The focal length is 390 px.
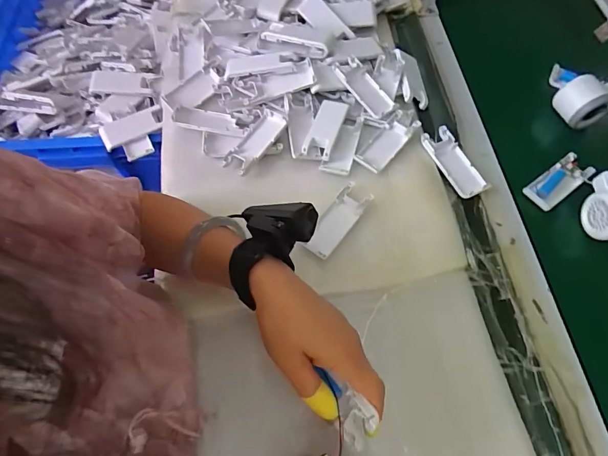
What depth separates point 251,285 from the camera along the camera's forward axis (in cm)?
31.2

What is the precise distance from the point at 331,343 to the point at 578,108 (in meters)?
0.491

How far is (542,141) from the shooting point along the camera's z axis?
0.604 meters

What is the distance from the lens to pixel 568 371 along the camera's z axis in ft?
1.317

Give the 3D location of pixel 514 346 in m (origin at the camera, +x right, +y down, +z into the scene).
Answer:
(0.223, 0.126, 0.413)

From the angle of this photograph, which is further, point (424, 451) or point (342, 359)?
point (424, 451)

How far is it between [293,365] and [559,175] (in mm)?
443

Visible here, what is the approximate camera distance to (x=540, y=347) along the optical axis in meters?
0.412

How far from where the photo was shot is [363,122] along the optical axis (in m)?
0.539

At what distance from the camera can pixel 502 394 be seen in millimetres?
388

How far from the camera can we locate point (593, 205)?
1.520ft

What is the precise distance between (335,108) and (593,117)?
35.7 centimetres

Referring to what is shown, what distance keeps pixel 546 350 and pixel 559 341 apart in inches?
0.79

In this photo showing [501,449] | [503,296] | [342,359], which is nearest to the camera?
[342,359]

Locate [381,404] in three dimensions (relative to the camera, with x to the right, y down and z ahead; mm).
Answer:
(59, 136, 299)

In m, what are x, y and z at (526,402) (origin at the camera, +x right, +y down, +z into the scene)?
(0.221, 0.173, 0.387)

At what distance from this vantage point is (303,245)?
433 millimetres

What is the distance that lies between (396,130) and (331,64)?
0.133 m

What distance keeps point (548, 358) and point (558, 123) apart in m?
0.360

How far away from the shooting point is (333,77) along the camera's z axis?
0.531m

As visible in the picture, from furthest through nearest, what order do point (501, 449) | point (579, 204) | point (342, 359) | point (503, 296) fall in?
point (579, 204) > point (503, 296) > point (501, 449) > point (342, 359)

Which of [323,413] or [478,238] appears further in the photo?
[478,238]

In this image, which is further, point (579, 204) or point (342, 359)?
point (579, 204)
